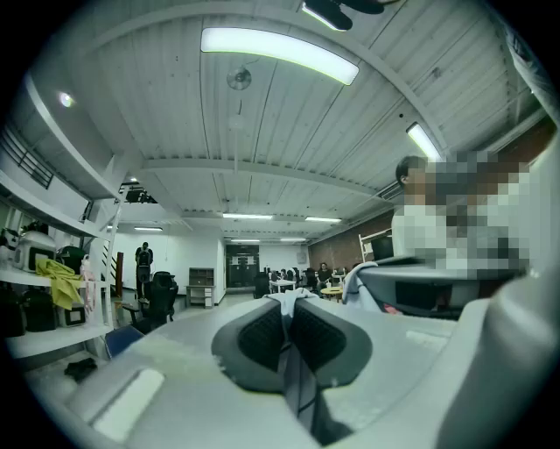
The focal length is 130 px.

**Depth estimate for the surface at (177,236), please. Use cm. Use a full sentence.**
Along the camera's viewing axis, the surface at (177,236) is 388 centimetres out.

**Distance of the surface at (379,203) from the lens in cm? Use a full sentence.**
Measured from the camera, the surface at (379,203) is 340 centimetres away.

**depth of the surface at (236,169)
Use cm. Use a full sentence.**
The distance between the lens and the surface at (236,169) is 177 centimetres.

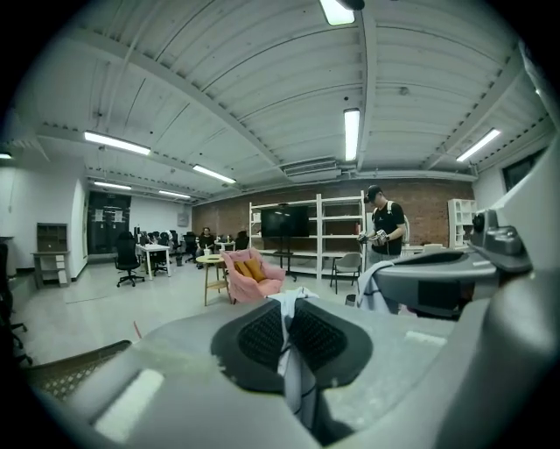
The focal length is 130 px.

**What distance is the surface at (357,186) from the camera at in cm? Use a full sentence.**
The distance between the lens and the surface at (357,186) is 310 centimetres.

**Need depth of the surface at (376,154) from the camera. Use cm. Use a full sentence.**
The surface at (376,154) sits 231 centimetres from the camera.

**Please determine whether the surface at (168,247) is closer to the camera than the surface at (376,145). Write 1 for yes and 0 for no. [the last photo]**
0

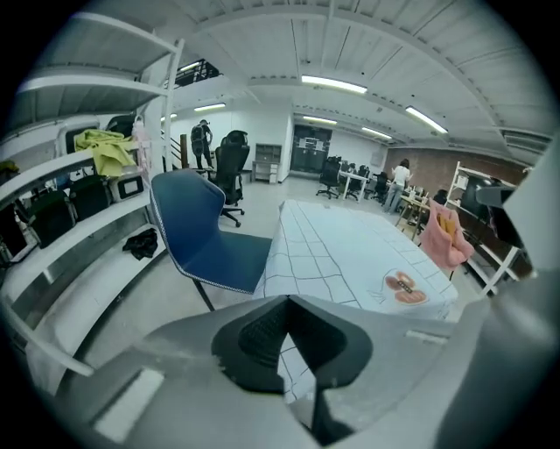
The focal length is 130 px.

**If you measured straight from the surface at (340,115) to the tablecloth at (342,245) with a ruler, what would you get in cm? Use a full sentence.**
In the real scene, the surface at (340,115) and the tablecloth at (342,245) are separated by 549 centimetres, point to point.

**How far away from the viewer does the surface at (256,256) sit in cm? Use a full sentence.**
In camera coordinates, the surface at (256,256) has a depth of 63 centimetres.

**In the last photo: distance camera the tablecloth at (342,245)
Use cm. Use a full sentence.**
The tablecloth at (342,245) is at a depth of 39 centimetres.

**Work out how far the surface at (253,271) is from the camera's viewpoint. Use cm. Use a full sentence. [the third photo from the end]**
The range from the camera to the surface at (253,271) is 552 centimetres.

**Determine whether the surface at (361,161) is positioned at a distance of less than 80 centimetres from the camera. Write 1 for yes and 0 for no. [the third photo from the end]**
0

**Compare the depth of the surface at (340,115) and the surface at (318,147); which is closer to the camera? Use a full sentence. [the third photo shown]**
Weighing the surface at (340,115) against the surface at (318,147) for camera distance, the nearer is the surface at (340,115).

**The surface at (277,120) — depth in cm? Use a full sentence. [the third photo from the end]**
The distance from the camera to the surface at (277,120) is 135 centimetres.

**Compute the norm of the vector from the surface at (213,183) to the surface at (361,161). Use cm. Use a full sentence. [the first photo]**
The direct distance between the surface at (213,183) and the surface at (361,161) works out to 281 centimetres.

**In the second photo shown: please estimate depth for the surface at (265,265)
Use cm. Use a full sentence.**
As far as I can tell, the surface at (265,265) is 189 centimetres from the camera.

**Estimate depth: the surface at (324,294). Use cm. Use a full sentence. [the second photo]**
The surface at (324,294) lies at roughly 210 centimetres from the camera.

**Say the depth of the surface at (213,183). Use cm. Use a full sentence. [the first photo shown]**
The surface at (213,183) appears at a camera distance of 235 centimetres.

